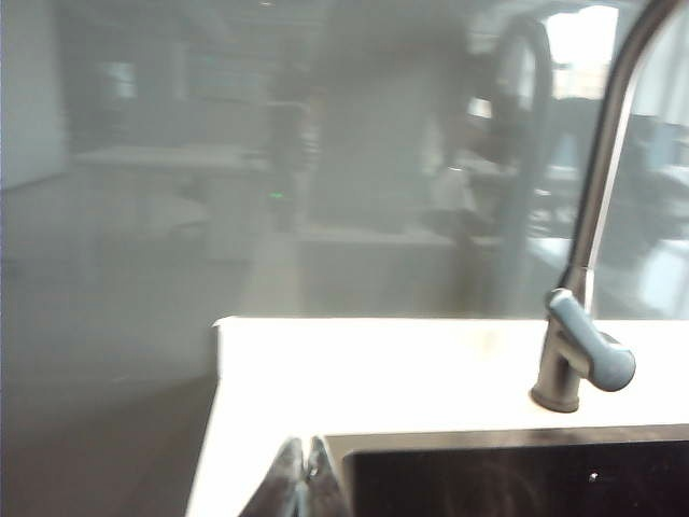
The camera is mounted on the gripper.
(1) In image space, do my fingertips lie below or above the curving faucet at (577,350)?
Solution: The fingertips appear below the curving faucet at (577,350) in the photo.
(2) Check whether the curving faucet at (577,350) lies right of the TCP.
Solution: yes
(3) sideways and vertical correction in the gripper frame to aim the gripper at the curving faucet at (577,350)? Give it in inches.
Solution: Move 7.7 inches to the right and 7.5 inches down.
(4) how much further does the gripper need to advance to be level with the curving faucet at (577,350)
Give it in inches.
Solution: Close to 10.4 inches.
